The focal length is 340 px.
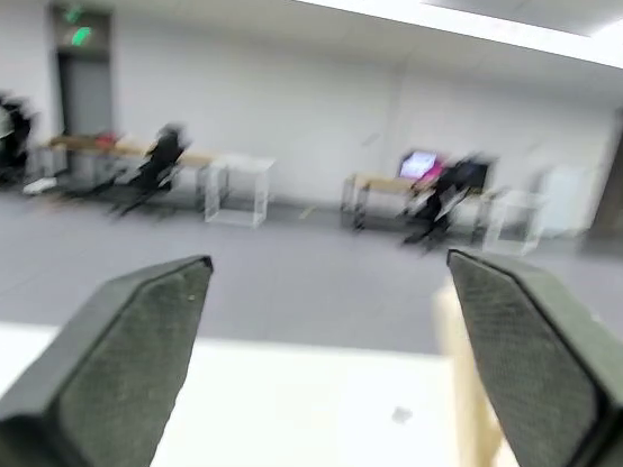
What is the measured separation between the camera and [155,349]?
7.0cm

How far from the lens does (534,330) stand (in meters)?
0.06

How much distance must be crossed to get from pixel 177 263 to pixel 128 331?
0.090ft

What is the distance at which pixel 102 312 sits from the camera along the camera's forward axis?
0.06 meters

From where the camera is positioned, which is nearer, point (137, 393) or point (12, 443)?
point (12, 443)

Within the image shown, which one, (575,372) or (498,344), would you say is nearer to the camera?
(575,372)

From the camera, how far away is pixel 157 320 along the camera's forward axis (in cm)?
7.1

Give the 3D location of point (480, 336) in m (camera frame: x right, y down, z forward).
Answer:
(0.041, 0.025, 0.081)

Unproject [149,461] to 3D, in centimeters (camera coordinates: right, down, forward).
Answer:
(-3.3, 4.7, 6.7)

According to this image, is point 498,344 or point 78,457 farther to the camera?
point 498,344

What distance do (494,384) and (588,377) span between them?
0.092 feet

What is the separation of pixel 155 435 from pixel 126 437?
0.01 metres

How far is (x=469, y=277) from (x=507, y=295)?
1.7 cm

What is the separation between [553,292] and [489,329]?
0.02m

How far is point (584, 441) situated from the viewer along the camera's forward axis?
0.162 ft

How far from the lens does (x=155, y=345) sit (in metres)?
0.07

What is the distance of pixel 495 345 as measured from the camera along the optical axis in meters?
0.07

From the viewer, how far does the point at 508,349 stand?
69 mm

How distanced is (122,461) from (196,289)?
41 millimetres

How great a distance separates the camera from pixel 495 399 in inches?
2.94

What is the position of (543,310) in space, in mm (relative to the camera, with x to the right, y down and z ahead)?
(42, 14, 62)
